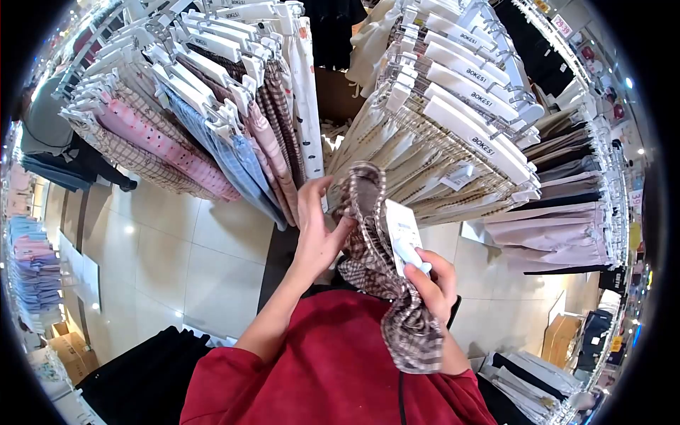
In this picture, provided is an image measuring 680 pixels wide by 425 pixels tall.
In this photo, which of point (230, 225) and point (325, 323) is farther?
point (230, 225)

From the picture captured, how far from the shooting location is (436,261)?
203 mm

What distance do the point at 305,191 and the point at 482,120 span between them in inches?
11.27

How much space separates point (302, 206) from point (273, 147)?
10.5cm

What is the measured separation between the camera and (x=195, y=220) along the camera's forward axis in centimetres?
141.6

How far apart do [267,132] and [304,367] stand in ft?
1.12

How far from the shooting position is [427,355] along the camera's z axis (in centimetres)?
17.6

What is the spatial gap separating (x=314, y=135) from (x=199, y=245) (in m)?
1.30

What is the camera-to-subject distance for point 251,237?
125.9cm

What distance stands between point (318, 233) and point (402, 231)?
113 millimetres

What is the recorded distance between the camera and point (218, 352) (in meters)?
0.27

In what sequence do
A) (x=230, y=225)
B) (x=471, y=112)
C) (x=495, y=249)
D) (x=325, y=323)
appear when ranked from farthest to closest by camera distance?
(x=495, y=249) → (x=230, y=225) → (x=325, y=323) → (x=471, y=112)

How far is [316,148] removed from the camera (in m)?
0.54

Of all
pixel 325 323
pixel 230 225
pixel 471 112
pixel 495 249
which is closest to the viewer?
pixel 471 112

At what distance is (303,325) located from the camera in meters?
0.36

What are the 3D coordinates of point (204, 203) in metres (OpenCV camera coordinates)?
(-0.919, -0.103, 1.439)

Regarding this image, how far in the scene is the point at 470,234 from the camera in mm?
1533

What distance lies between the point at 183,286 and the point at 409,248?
69.22 inches

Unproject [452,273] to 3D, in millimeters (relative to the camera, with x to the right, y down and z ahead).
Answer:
(133, 61, 200)

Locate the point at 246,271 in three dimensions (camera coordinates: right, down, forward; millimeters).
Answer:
(-533, 353, 1324)

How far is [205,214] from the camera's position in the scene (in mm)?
1415

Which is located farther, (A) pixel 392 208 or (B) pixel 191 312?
(B) pixel 191 312
